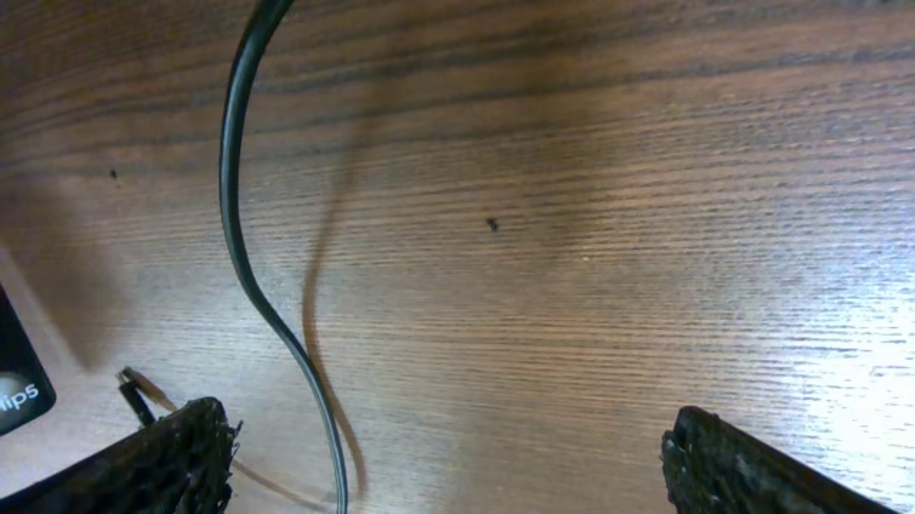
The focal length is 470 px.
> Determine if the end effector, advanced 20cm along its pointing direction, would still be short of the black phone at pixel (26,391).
no
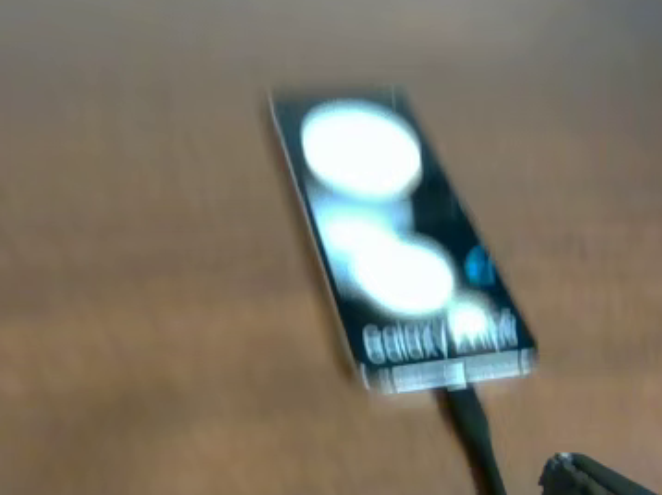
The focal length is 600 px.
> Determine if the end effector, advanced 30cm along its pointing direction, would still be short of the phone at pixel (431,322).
no
